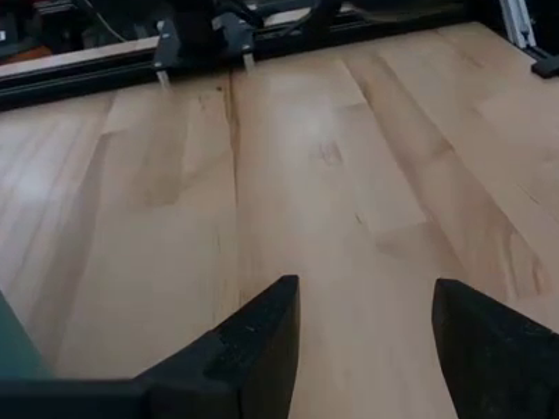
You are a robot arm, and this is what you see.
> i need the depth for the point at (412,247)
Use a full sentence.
Measured from the camera, the point at (412,247) is 0.291 m away.
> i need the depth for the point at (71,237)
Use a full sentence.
Measured from the camera, the point at (71,237) is 0.370 m away.
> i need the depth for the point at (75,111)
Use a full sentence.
Measured from the camera, the point at (75,111) is 0.564 m away.
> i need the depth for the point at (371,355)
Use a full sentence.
Measured from the camera, the point at (371,355) is 0.237 m away.
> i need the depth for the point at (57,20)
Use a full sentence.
Measured from the camera, the point at (57,20) is 2.727 m away.
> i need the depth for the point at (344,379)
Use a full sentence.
Measured from the camera, the point at (344,379) is 0.230 m away.
